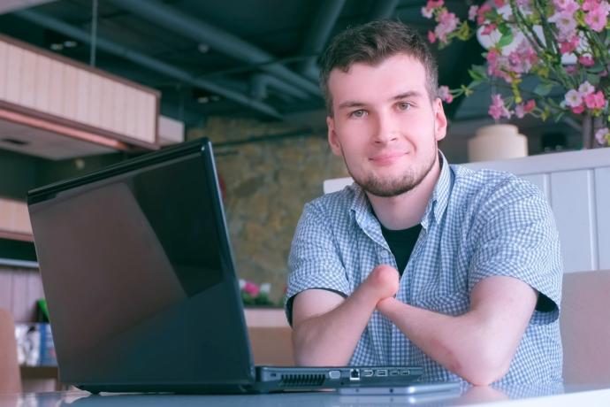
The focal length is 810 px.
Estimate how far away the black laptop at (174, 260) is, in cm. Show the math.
Endpoints: (59, 369), (419, 369)
True span ≈ 34.1 cm
Apparent span = 419 - 59 = 360 px
Depth = focal length × true span / apparent span = 810 × 34.1 / 360 = 76.7 cm
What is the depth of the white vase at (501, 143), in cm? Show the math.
Endpoints: (467, 145), (527, 139)
True span ≈ 17.6 cm
Apparent span = √((527 - 467)² + (145 - 139)²) = 60 px
Depth = focal length × true span / apparent span = 810 × 17.6 / 60 = 237.6 cm
